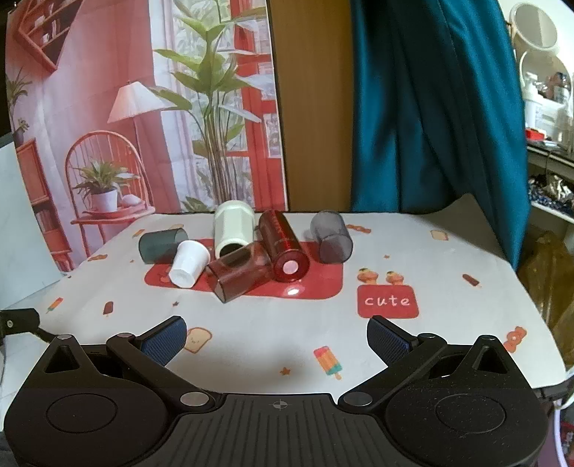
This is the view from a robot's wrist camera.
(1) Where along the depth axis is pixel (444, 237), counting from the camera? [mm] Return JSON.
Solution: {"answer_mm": 540}
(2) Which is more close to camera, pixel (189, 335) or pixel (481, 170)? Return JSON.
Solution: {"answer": "pixel (189, 335)"}
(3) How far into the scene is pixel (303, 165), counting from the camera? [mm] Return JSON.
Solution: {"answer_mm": 821}
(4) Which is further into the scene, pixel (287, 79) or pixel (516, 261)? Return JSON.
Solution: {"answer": "pixel (287, 79)"}
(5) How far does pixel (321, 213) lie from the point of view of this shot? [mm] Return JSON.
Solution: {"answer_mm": 545}
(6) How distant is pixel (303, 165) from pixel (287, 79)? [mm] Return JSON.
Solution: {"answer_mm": 270}
